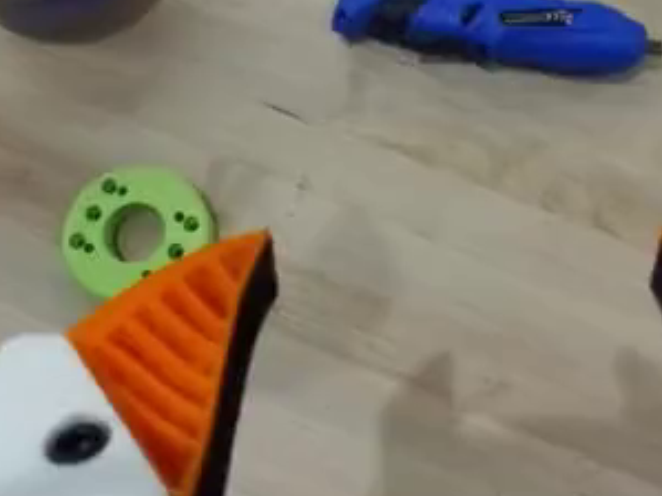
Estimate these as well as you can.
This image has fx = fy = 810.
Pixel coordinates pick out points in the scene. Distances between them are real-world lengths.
Euclidean distance the point at (100, 162) to the point at (324, 366)	0.202 m.
camera range to the point at (324, 366)	0.519 m.
the point at (585, 446) z-depth	0.492 m.
straight-line distance the point at (585, 446) to the point at (80, 149)	0.381 m.
